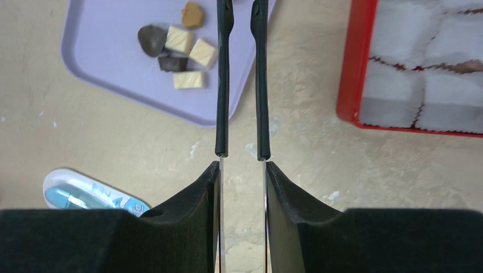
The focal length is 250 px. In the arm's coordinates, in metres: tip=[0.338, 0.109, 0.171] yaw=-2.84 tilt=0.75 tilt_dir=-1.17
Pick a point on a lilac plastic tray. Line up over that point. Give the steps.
Lilac plastic tray: pixel (105, 58)
Where the gripper would land: (256, 133)
Offset right in the picture ≈ -0.184 m
Offset up in the picture ≈ 0.093 m
Picture right, in the arm's axes = (cos(yaw), sin(yaw)) = (cos(-2.84), sin(-2.84)) = (-0.955, -0.297)
Picture up, in the arm's axes = (-sin(yaw), cos(yaw)) = (0.297, -0.955)
Move = offset right × picture right + offset up × picture up = -0.184 × (-0.955, -0.297) + 0.093 × (0.297, -0.955) = (0.203, -0.034) m
Goal = tip + move = (0.338, 0.109) + (0.203, -0.034) = (0.541, 0.075) m
Length of the move = √(0.203² + (-0.034)²) = 0.206 m
Already lined up (within 0.02 m)? 0.206 ≥ 0.02, so no
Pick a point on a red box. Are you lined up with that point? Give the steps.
Red box: pixel (354, 72)
Where the gripper would land: (256, 133)
Offset right in the picture ≈ 0.098 m
Offset up in the picture ≈ 0.067 m
Picture right, in the arm's axes = (cos(yaw), sin(yaw)) = (cos(-2.84), sin(-2.84)) = (-0.955, -0.297)
Picture up, in the arm's axes = (-sin(yaw), cos(yaw)) = (0.297, -0.955)
Move = offset right × picture right + offset up × picture up = 0.098 × (-0.955, -0.297) + 0.067 × (0.297, -0.955) = (-0.074, -0.093) m
Goal = tip + move = (0.338, 0.109) + (-0.074, -0.093) = (0.264, 0.016) m
Length of the move = √((-0.074)² + (-0.093)²) = 0.119 m
Lined up (within 0.02 m)? 0.119 ≥ 0.02, so no
